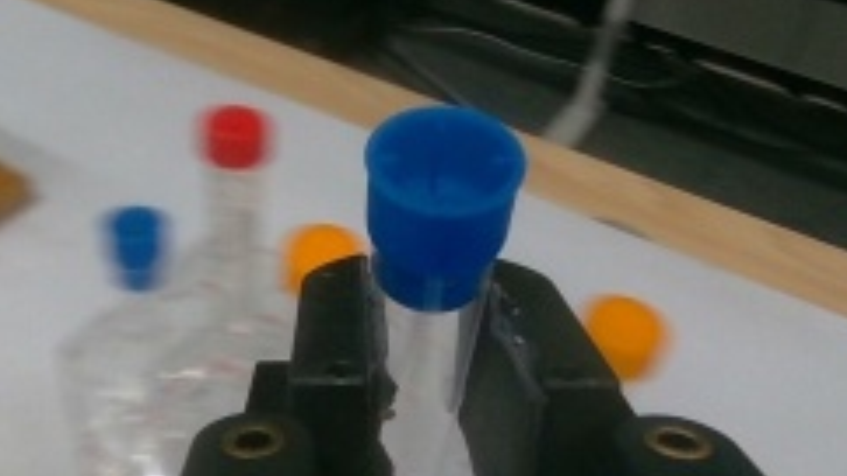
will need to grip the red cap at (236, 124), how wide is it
0.018 metres
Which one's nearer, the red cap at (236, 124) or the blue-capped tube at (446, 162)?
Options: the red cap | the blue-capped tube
the blue-capped tube
